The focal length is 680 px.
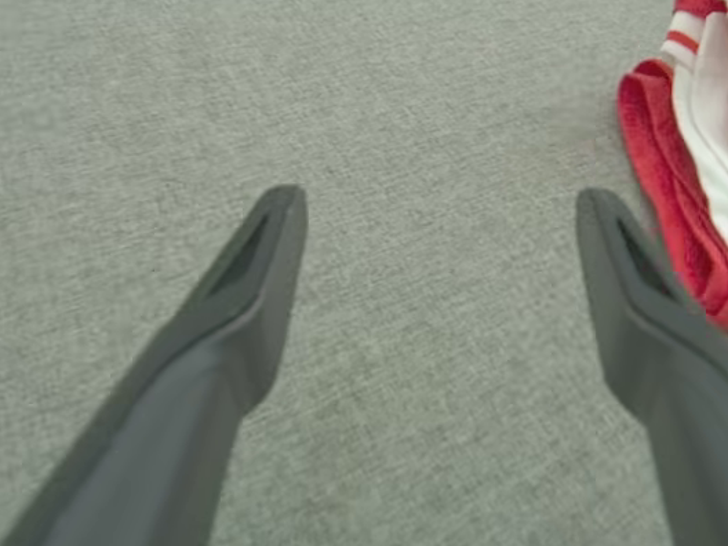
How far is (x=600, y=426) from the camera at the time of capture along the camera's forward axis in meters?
0.151

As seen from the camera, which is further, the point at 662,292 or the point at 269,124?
the point at 269,124

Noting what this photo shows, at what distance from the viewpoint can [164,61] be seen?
21.4 centimetres

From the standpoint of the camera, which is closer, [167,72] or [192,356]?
[192,356]

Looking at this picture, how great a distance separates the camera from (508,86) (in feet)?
0.729

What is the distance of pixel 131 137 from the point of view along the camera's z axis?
19.1 centimetres

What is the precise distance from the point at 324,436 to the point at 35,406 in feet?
0.189

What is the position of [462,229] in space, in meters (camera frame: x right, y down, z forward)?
(0.027, -0.012, 0.180)

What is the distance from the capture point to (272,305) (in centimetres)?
9.0

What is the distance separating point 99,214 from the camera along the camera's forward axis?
0.172 meters

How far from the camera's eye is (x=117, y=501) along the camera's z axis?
6.8cm

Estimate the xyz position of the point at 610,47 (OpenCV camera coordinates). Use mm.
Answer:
(96, -88, 247)

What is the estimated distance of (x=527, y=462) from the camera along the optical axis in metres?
0.145

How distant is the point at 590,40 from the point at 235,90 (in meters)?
0.140

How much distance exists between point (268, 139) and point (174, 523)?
5.43 inches

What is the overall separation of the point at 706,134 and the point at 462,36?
10.2cm

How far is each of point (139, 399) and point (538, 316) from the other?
11.3 cm

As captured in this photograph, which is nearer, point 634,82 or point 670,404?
point 670,404

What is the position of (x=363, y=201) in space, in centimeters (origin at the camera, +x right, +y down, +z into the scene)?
(0.0, -1.9, 18.3)

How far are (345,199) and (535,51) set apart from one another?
10.8cm

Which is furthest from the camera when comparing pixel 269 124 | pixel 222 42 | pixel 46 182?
pixel 222 42

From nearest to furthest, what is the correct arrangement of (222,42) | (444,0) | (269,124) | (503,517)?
(503,517), (269,124), (222,42), (444,0)

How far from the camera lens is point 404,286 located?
0.548 feet
